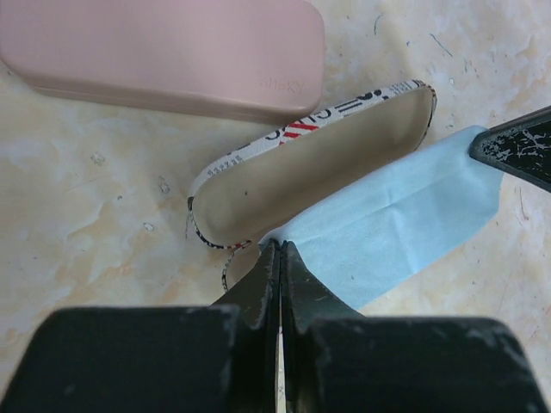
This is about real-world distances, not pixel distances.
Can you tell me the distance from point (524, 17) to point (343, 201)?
26.0cm

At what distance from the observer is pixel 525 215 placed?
10.52 inches

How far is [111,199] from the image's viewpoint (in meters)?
0.189

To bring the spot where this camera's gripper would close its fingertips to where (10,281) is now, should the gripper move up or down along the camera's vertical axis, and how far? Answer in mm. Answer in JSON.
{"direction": "down", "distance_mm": 20}

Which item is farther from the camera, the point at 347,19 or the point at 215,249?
the point at 347,19

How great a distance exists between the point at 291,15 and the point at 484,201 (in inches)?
6.11

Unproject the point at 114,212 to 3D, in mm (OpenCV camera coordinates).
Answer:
(-94, 3, 189)

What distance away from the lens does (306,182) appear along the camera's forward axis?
8.26 inches

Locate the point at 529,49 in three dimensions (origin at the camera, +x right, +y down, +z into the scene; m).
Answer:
(0.207, -0.131, 0.276)

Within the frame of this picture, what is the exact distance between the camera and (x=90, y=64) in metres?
0.162

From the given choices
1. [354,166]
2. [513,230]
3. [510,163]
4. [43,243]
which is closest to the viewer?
[510,163]

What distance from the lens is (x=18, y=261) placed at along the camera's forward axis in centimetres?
17.6

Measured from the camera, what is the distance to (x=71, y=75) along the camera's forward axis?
6.30 inches

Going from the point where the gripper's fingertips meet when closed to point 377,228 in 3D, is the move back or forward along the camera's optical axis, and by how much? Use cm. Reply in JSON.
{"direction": "forward", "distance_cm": 2.0}

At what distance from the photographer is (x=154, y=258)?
194 millimetres

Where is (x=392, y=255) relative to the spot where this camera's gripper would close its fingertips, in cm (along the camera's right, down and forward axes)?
(5.7, 0.6, 2.5)

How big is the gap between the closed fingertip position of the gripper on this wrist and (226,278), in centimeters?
6.8

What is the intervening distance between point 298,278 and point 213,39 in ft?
0.462

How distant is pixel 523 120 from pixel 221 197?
0.494 ft

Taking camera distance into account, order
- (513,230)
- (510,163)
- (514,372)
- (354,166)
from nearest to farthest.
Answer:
(514,372)
(510,163)
(354,166)
(513,230)

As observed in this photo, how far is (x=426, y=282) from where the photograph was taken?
24.1 centimetres

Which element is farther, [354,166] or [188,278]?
[354,166]

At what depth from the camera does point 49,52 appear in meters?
0.158

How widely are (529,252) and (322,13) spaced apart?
0.798ft

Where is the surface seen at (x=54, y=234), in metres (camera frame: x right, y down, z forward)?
(-0.122, 0.015, 0.181)

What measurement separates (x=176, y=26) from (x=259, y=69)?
4.8cm

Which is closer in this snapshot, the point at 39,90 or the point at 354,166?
the point at 39,90
